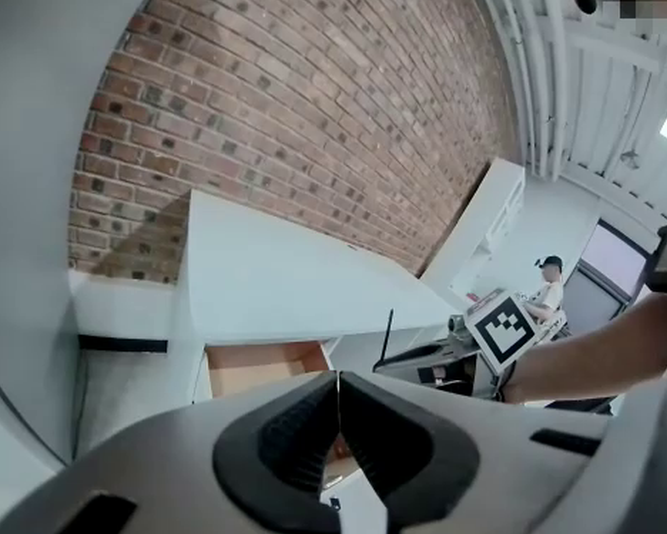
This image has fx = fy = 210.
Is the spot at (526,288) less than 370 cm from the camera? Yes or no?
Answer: yes
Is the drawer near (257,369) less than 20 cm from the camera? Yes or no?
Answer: no
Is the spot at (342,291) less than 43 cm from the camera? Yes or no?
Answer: no
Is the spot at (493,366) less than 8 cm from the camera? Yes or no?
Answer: no
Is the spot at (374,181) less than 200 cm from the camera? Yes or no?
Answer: yes
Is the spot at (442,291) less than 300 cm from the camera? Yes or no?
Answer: yes
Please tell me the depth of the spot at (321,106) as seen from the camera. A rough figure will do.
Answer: 69 cm
